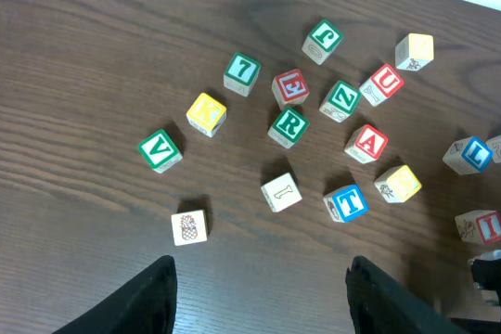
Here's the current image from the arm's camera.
For this image, determine the depth of the yellow cube at (207,112).
A. 64.2 centimeters B. 30.4 centimeters
Answer: B.
What's the yellow cube at (207,112)'s width?
A. 3.5 centimeters B. 15.9 centimeters C. 7.5 centimeters
Answer: A.
Tell me how wide the pineapple-picture cube at (188,222) is.
A. 1.1 centimeters B. 3.2 centimeters C. 1.8 centimeters D. 0.6 centimeters
Answer: B.
